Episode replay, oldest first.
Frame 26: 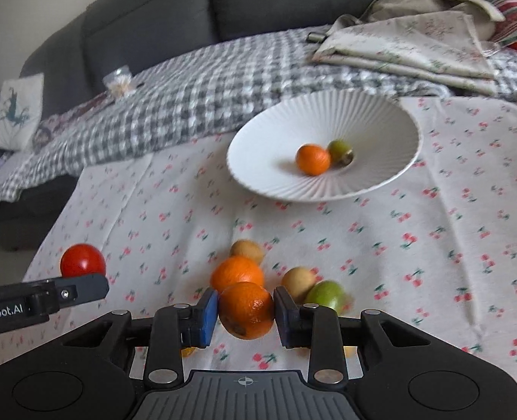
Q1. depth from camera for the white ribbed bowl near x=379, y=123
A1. Somewhere near 30.6 centimetres.

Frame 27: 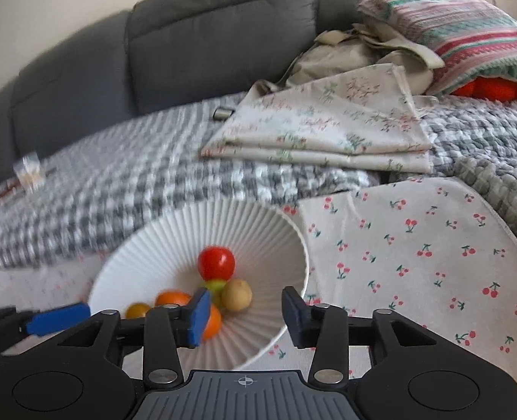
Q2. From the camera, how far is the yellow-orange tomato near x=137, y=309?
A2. Close to 21.4 centimetres.

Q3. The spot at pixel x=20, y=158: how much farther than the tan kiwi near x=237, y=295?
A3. 60.3 centimetres.

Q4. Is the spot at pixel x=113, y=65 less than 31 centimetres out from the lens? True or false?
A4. False.

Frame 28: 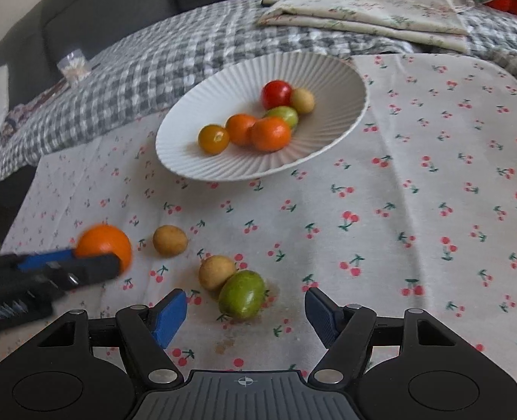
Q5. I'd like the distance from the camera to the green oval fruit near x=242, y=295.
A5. Roughly 17.0 centimetres from the viewpoint.

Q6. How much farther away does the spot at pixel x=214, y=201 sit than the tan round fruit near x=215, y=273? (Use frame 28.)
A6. I'd say 6.6 centimetres.

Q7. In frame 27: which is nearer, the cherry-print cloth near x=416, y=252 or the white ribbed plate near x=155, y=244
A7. It looks like the cherry-print cloth is nearer.

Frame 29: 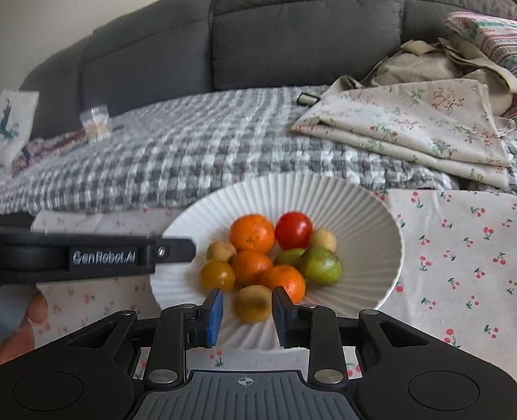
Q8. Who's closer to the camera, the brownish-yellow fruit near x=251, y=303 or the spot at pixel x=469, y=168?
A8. It's the brownish-yellow fruit near x=251, y=303.

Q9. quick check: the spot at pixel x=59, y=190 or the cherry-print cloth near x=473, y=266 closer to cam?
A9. Closer: the cherry-print cloth near x=473, y=266

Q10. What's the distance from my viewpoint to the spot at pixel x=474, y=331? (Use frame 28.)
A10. 12.4 centimetres, roughly.

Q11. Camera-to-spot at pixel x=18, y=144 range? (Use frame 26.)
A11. That's 93.9 centimetres.

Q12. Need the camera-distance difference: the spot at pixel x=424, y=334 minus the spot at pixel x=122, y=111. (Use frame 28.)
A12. -32.4 centimetres, approximately.

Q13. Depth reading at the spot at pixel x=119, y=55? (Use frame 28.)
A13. Depth: 54.8 centimetres.

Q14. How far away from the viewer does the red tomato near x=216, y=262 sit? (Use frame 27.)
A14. 25.4 centimetres or so.

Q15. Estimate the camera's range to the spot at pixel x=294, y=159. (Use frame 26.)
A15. Roughly 33.1 centimetres.

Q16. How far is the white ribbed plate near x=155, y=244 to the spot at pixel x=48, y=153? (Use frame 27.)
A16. 84.3 centimetres

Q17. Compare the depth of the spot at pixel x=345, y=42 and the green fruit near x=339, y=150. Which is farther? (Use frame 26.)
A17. The spot at pixel x=345, y=42 sits farther back.

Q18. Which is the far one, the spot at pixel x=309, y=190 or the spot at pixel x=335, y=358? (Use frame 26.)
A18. The spot at pixel x=309, y=190 is deeper.

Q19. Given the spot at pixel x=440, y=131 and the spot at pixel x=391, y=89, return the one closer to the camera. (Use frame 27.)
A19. The spot at pixel x=440, y=131 is closer to the camera.

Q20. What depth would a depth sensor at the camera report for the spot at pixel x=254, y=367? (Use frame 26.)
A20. Its depth is about 18.4 centimetres.

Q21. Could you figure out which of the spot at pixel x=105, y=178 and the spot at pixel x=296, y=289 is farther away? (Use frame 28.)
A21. Probably the spot at pixel x=105, y=178.

